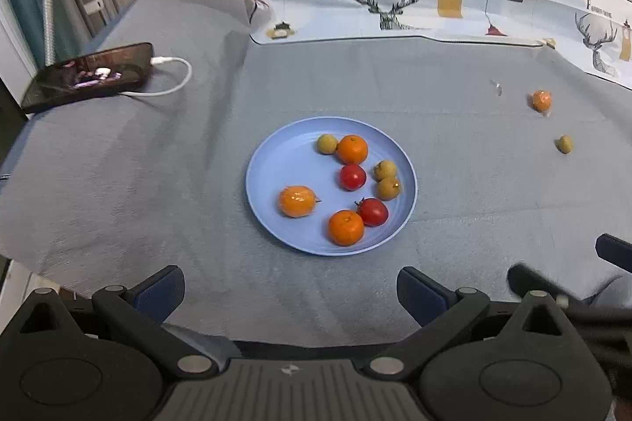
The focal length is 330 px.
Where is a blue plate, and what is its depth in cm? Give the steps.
Location: (286, 159)
Edge pixels: (245, 186), (417, 186)
Apparent size = 417 - 245 = 172 px
Real size: about 19.9 cm
Distance from the camera = focal length * real size / apparent size = 330 * 19.9 / 172 = 38.2 cm
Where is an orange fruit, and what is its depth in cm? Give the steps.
Location: (345, 224)
Edge pixels: (328, 227), (363, 227)
Apparent size = 363 - 328 = 35 px
Real size: about 3.7 cm
Distance from the camera = focal length * real size / apparent size = 330 * 3.7 / 35 = 34.9 cm
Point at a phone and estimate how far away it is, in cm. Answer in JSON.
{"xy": [103, 73], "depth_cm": 28.8}
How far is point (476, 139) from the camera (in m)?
0.429
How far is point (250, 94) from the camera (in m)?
0.498
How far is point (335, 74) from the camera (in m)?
0.526
